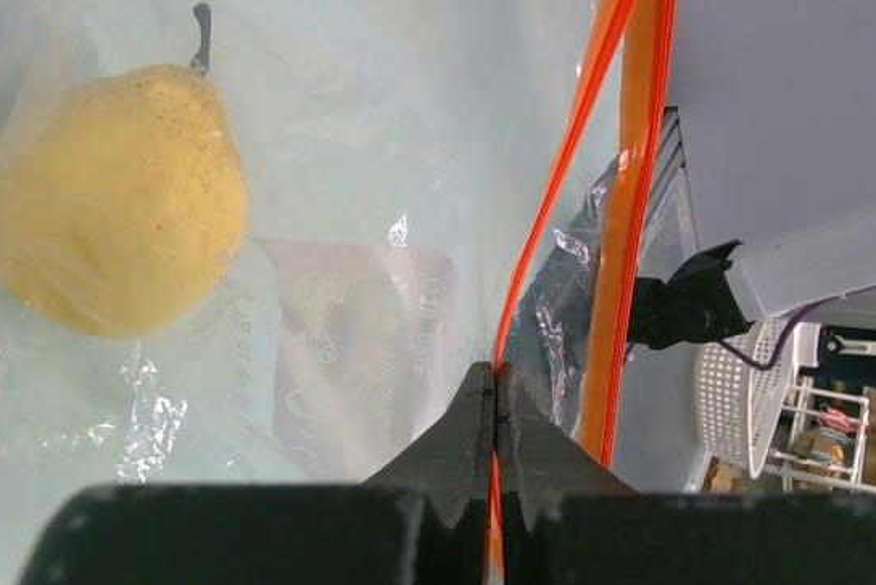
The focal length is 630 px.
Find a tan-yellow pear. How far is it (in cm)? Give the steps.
Location: (116, 223)
Edge pixels: (69, 92), (205, 292)
Apparent size = √((205 - 69)² + (292 - 92)²) = 242 px
Real size ≈ 8.7 cm
Depth = focal length · real size / apparent size = 630 · 8.7 / 242 = 22.6 cm
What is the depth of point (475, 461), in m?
0.088
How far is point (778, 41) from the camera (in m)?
0.671
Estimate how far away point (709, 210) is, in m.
0.855
